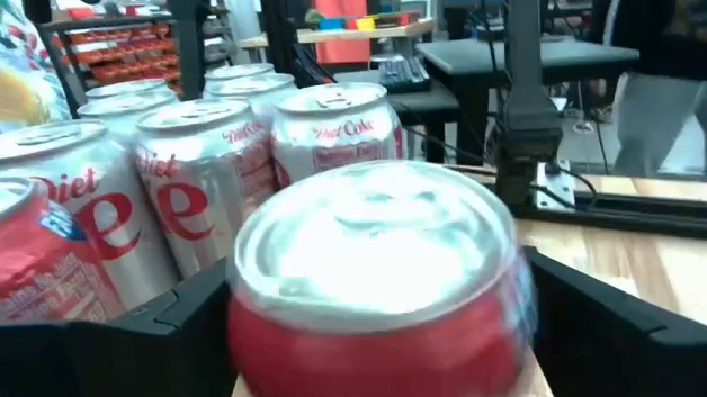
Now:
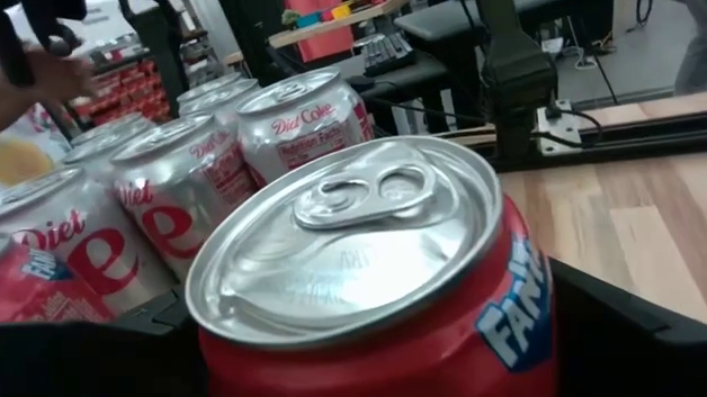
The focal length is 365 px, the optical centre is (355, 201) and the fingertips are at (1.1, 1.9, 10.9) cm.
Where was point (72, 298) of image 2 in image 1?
[82, 261]
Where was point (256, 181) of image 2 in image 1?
[278, 178]
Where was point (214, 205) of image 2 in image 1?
[233, 193]
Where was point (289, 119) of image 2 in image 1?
[331, 127]
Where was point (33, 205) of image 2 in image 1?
[50, 153]
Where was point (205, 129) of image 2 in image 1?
[241, 117]
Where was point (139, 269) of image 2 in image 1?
[139, 240]
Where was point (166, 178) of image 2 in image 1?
[193, 156]
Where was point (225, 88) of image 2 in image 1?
[257, 77]
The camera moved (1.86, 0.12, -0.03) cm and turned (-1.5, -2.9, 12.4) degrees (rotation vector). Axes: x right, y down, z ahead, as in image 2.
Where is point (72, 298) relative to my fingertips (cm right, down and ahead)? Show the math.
In image 1: (82, 261)
Lens distortion: small
Corrected for the turn = (82, 261) rotated by (1.5, 2.9, -12.4) degrees = (128, 302)
Shift in x = 128 - 72 = 56 px
Pixels from centre = 128 - 355 = -227 px
Depth = (focal length * move right - pixels from centre * move ahead) / shift = (365 * 1.86 - (-227) * (-0.03)) / 56 = (678.9 - 6.81) / 56 = 672.09 / 56 = 12.0 cm
Right of the camera = (x - centre x) * depth / focal length = (72 - 355) * 12.0 / 365 = -9.3 cm
Down from the camera = (y - centre y) * depth / focal length = (298 - 201) * 12.0 / 365 = 3.2 cm
Offset = (right, down, depth) - fingertips = (-9.3, 3.2, 12.0) - (1.1, 1.9, 10.9) = (-10.4, 1.3, 1.1) cm
Between the fingers? no
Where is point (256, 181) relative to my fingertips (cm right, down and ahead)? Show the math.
In image 1: (278, 178)
Lens distortion: small
Corrected for the turn = (278, 178) rotated by (1.5, 2.9, -12.4) degrees = (293, 184)
Shift in x = 293 - 256 = 37 px
Pixels from centre = 293 - 355 = -62 px
Depth = (focal length * move right - pixels from centre * move ahead) / shift = (365 * 1.86 - (-62) * (-0.03)) / 37 = (678.9 - 1.86) / 37 = 677.04 / 37 = 18.3 cm
Right of the camera = (x - centre x) * depth / focal length = (256 - 355) * 18.3 / 365 = -5.0 cm
Down from the camera = (y - centre y) * depth / focal length = (181 - 201) * 18.3 / 365 = -1.0 cm
Offset = (right, down, depth) - fingertips = (-5.0, -1.0, 18.3) - (1.1, 1.9, 10.9) = (-6.1, -2.9, 7.4) cm
Between the fingers? no
